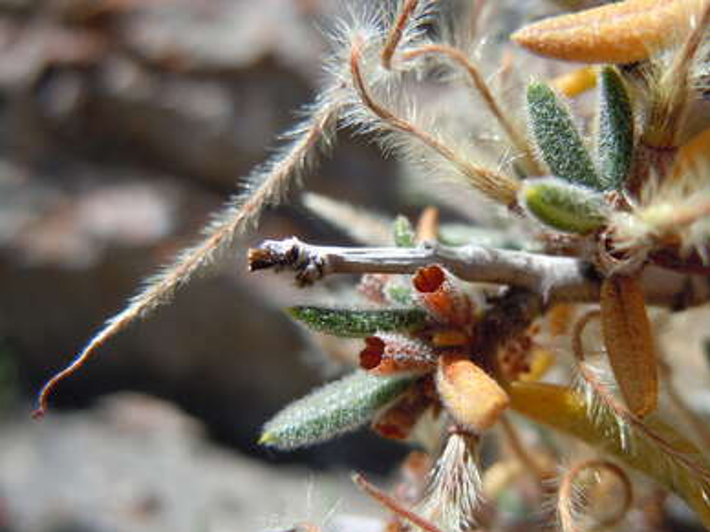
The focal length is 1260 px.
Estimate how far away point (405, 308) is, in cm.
8.0
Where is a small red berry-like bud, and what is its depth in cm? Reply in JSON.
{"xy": [441, 297], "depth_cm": 7.7}
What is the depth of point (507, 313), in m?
0.081
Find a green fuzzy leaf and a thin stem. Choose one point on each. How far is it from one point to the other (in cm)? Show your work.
Green fuzzy leaf: pixel (332, 410), depth ≈ 8.0 cm
Thin stem: pixel (476, 271), depth ≈ 7.8 cm
Gap across the image ≈ 1.3 cm
Depth gap = 8.0 - 7.8 = 0.2 cm
Straight-line distance = √(gap across the image² + depth gap²) = √(1.3² + 0.2²) = 1.3 cm
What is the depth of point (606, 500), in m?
0.103
